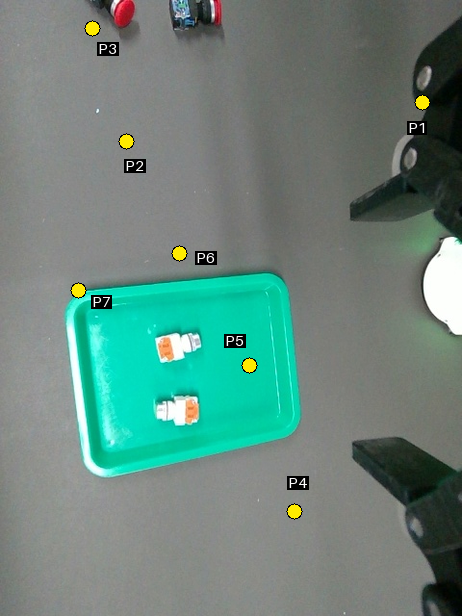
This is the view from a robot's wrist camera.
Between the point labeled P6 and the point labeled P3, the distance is 34.7 cm.
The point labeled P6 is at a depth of 57.5 cm.
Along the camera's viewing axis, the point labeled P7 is 53.5 cm out.
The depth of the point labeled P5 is 60.7 cm.
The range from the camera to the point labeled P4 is 63.1 cm.
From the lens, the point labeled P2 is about 55.2 cm away.
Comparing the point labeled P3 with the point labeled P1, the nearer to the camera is the point labeled P1.
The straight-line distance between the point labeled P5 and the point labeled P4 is 26.6 cm.
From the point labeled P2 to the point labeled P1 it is 53.3 cm.
